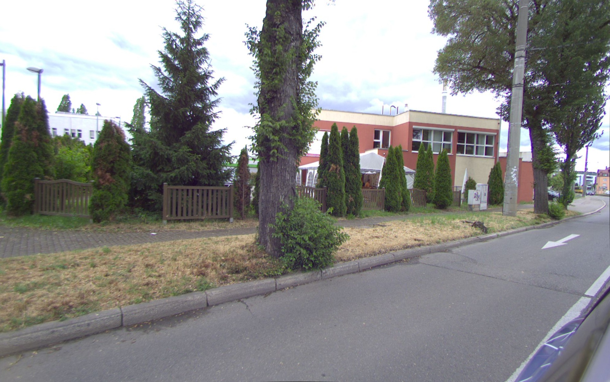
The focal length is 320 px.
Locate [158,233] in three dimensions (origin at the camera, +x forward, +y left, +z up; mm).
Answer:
(7698, 3479, -1092)

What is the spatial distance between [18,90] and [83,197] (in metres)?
4.15

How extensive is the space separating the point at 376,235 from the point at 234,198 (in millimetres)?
4767

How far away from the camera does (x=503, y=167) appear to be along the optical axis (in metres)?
24.1

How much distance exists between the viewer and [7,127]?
9229 millimetres

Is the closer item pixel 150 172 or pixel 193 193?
pixel 150 172

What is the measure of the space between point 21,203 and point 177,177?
409cm

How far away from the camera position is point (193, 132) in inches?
388

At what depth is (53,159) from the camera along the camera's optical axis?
33.4 feet

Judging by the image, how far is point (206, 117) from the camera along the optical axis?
10.7 m

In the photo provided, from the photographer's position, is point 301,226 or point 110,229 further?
point 110,229

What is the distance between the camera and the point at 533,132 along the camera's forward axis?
1688cm

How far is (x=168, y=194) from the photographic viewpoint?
8677 millimetres

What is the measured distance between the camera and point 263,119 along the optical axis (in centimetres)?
512

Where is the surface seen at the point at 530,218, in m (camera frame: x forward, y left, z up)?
(14.17, -10.32, -1.36)

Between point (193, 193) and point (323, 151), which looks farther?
point (323, 151)

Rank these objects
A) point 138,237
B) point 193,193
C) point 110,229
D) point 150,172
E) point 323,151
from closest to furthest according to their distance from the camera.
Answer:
point 138,237
point 110,229
point 150,172
point 193,193
point 323,151

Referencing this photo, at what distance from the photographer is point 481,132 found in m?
26.8

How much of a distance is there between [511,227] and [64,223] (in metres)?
14.4

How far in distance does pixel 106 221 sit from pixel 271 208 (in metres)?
5.39

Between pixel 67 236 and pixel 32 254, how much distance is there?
1.79 m

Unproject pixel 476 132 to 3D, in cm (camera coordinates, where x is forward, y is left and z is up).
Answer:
(2647, -1476, 440)

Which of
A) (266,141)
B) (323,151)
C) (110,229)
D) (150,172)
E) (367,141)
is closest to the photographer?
(266,141)
